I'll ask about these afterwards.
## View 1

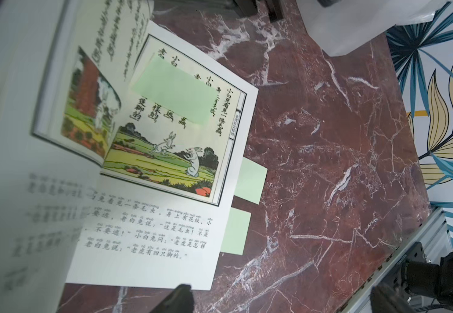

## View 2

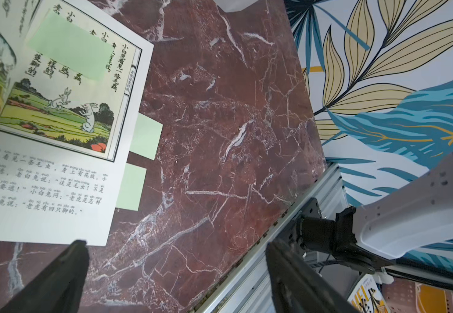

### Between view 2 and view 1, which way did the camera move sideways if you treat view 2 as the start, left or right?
left

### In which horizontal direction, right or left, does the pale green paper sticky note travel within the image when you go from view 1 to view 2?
left

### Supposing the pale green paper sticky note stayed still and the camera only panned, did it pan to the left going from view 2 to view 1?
yes

